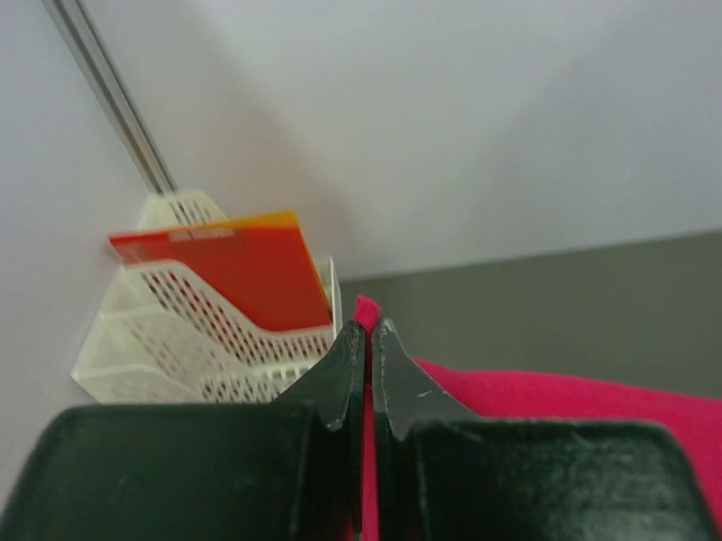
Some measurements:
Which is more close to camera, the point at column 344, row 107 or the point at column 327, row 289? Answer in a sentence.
Between the point at column 344, row 107 and the point at column 327, row 289, the lens is nearest to the point at column 344, row 107.
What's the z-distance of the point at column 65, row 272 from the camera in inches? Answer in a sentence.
The point at column 65, row 272 has a depth from the camera of 18.8 inches.
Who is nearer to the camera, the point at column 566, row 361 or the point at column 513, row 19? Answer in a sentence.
In the depth comparison of the point at column 566, row 361 and the point at column 513, row 19, the closer one is the point at column 513, row 19.
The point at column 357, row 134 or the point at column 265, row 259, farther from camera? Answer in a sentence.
Seen from the camera, of the point at column 357, row 134 and the point at column 265, row 259 the further one is the point at column 357, row 134.
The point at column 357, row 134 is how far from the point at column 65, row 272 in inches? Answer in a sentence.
The real-world distance between the point at column 65, row 272 and the point at column 357, row 134 is approximately 16.7 inches.
